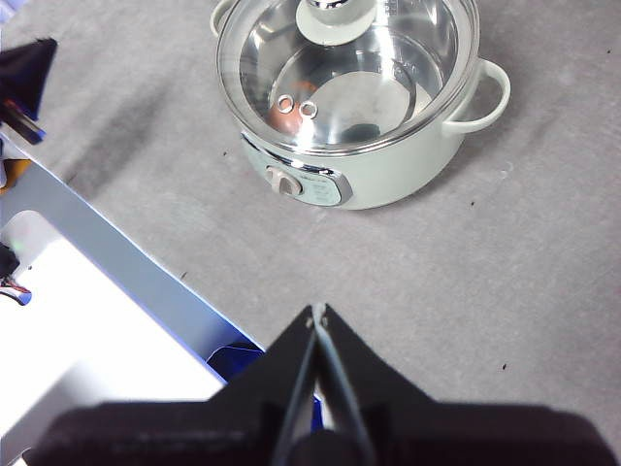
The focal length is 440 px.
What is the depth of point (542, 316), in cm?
41.9
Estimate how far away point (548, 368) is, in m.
0.403
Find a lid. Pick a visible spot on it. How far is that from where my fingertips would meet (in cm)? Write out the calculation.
Where the fingertips would meet: pixel (317, 316), depth ≈ 13.4 cm
Lid: pixel (335, 97), depth ≈ 52.1 cm
Forward = object depth − fingertip depth = 52.1 − 13.4 = 38.7 cm
Right of the fingertips ≈ 2.0 cm
Down from the fingertips ≈ -18.5 cm
Straight-line distance = √(forward² + right² + down²) = √(38.7² + 2.0² + (-18.5)²) = 42.9 cm
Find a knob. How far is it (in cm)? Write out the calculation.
Pixel: (283, 183)
Edges: (266, 174), (300, 191)
Size in the image = √((300 − 266)² + (191 − 174)²) = 38 px
True size ≈ 3.8 cm
Distance = focal length × true size / size in the image = 440 × 3.8 / 38 = 44.0 cm
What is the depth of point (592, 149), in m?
0.464
